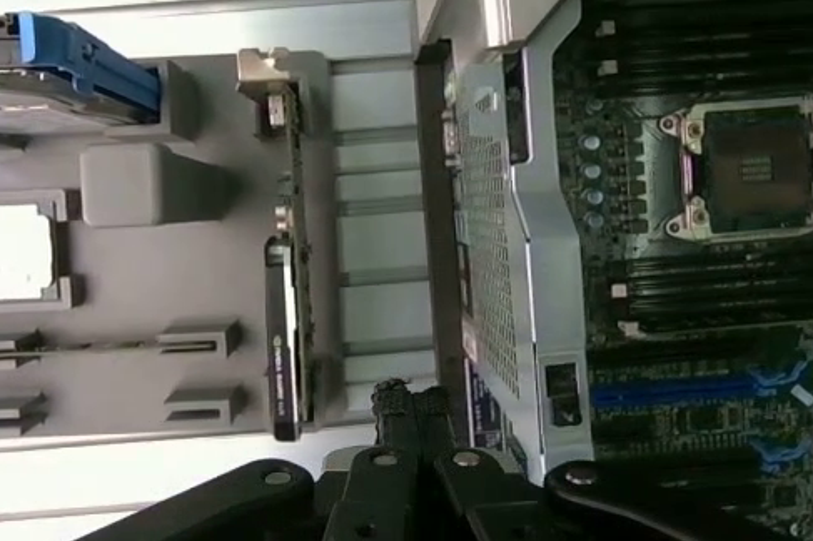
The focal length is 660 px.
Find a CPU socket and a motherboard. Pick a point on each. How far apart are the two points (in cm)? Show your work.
CPU socket: pixel (757, 157), depth ≈ 35.1 cm
Motherboard: pixel (735, 132), depth ≈ 35.1 cm
Difference across the image ≈ 1.8 cm
Depth difference = 35.1 − 35.1 = 0.0 cm
Total distance = √(difference across the image² + depth difference²) = √(1.8² + 0.0²) = 1.8 cm
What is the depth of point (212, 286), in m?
0.365
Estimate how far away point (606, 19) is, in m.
0.340
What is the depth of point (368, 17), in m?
0.368
